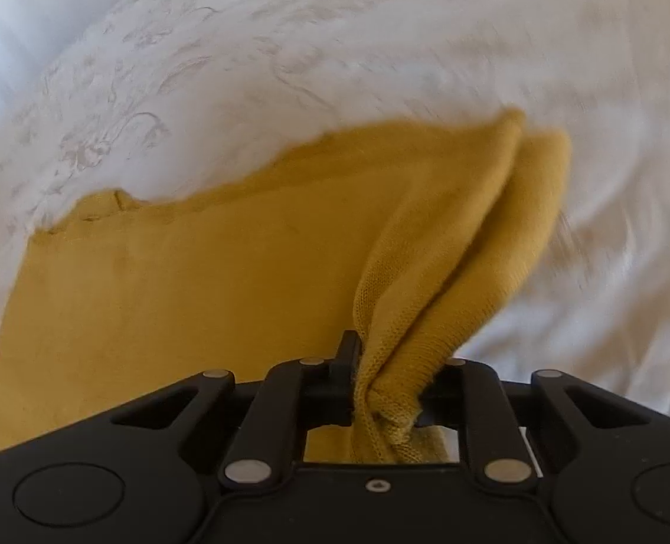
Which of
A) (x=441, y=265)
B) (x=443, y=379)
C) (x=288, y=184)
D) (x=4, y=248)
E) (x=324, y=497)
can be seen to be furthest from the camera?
(x=4, y=248)

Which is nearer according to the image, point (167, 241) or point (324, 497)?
point (324, 497)

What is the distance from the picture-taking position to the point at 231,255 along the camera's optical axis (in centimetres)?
23.1

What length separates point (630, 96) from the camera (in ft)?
0.592

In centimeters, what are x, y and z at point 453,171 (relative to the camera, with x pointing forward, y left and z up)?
(17.4, -4.8, 4.1)

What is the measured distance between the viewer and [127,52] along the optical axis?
54.1cm

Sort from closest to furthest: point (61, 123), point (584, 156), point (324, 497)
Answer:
1. point (324, 497)
2. point (584, 156)
3. point (61, 123)

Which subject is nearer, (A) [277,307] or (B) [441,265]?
(B) [441,265]

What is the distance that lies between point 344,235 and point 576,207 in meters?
0.105

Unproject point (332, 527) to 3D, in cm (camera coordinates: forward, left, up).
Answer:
(4.9, 0.1, -3.2)

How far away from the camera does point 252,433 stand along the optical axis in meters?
0.070

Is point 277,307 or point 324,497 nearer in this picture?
point 324,497

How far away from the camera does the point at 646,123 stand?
169mm

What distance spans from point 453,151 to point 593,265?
0.082 m

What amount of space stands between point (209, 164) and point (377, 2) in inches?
7.82

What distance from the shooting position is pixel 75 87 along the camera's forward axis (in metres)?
0.575

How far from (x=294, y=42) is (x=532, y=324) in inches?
11.88

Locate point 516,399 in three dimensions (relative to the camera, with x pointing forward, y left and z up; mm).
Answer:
(87, -39, -28)

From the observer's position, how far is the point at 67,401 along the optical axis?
238 mm

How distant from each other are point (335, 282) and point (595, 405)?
0.131 m

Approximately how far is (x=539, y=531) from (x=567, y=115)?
0.209m

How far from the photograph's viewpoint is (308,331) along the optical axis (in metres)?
0.180

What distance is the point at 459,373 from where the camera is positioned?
9.7cm
